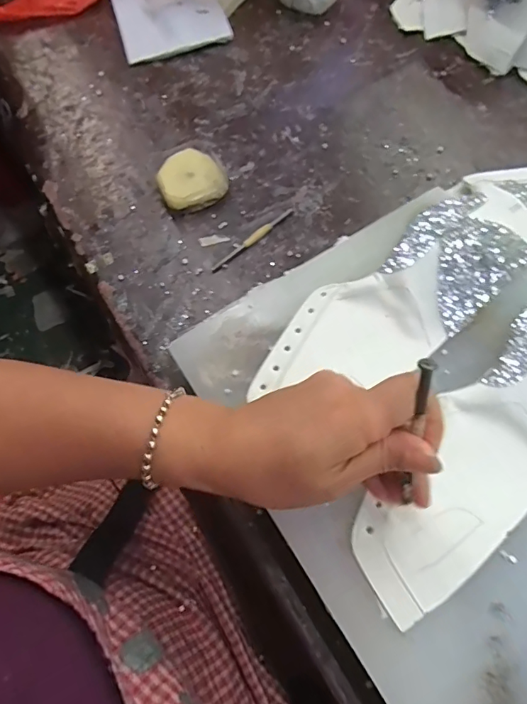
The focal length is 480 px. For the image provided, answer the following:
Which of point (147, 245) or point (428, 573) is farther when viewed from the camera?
point (147, 245)

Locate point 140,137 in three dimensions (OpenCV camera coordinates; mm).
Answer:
(-133, -232, 502)

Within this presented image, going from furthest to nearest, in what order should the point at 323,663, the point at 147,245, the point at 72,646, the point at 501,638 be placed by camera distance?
the point at 147,245 → the point at 323,663 → the point at 501,638 → the point at 72,646

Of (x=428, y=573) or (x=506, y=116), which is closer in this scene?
(x=428, y=573)

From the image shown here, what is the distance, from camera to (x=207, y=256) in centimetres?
43.8

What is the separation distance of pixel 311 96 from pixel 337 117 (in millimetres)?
43

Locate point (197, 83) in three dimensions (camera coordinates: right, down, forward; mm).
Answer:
(-76, -309, 533)

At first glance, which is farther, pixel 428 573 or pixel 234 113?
pixel 234 113

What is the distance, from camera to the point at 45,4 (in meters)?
0.568

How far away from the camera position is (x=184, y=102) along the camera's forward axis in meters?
0.524

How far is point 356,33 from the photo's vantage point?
0.562 meters

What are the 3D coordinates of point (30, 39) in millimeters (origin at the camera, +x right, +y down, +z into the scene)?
(-295, -396, 582)

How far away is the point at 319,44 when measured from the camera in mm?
556

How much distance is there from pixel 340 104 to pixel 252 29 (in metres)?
0.170

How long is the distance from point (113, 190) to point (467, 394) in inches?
14.87

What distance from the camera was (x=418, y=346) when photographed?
1.146 ft

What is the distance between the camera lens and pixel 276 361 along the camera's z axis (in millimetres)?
349

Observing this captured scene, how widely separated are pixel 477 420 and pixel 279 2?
1.812 ft

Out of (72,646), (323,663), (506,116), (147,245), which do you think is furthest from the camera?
(506,116)

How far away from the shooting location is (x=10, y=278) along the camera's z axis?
4.165 feet

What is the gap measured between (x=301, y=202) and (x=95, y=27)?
1.236ft

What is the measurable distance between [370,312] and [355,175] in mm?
194

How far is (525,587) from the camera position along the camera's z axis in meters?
0.293
